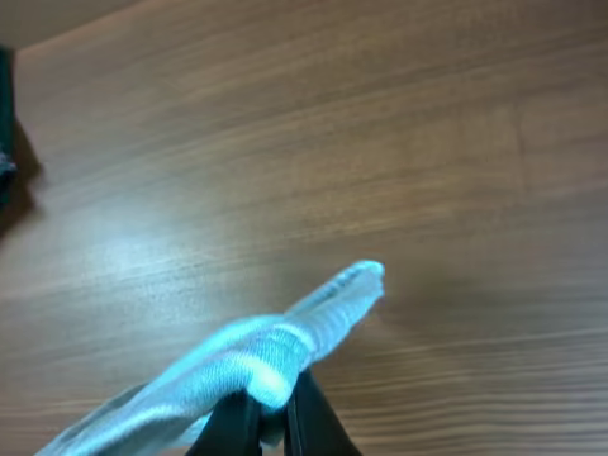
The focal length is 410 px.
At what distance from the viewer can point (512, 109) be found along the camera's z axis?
1.365 feet

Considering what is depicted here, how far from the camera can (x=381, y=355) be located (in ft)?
1.315

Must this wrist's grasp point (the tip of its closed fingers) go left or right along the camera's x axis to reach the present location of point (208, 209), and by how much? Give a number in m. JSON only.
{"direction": "left", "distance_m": 0.106}

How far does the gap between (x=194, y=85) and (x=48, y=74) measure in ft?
0.809

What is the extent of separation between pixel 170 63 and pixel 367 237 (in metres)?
0.343

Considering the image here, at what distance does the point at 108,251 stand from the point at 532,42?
0.524 meters

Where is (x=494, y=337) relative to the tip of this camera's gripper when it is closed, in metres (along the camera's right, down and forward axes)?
(0.178, 0.065, 0.287)

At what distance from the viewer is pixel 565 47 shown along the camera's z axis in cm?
41.6

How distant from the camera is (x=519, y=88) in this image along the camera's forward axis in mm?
419

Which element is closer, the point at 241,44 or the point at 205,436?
the point at 205,436

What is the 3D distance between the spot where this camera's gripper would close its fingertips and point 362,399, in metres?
0.335

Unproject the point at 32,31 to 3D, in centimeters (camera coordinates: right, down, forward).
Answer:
(-39.3, -28.5, 56.6)

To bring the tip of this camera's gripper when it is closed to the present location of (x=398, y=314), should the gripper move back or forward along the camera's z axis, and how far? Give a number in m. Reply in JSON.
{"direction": "forward", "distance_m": 0.309}

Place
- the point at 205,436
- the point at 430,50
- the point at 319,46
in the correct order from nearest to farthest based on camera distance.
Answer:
the point at 205,436, the point at 430,50, the point at 319,46

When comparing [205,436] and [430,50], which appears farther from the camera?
[430,50]

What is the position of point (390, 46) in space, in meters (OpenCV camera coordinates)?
(0.095, -0.201, 0.459)

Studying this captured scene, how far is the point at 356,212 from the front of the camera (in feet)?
1.418

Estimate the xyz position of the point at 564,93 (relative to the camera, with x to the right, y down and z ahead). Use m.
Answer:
(0.250, -0.130, 0.408)

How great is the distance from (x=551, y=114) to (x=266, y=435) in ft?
1.436

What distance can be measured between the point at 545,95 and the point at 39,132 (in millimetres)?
626

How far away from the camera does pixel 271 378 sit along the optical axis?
0.078 m

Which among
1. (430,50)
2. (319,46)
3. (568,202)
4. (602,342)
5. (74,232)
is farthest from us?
(74,232)

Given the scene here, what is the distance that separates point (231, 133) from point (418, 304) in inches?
11.14

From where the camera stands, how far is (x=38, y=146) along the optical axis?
553 millimetres

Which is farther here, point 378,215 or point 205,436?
point 378,215

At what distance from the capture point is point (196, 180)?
1.586ft

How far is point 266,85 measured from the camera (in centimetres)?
48.6
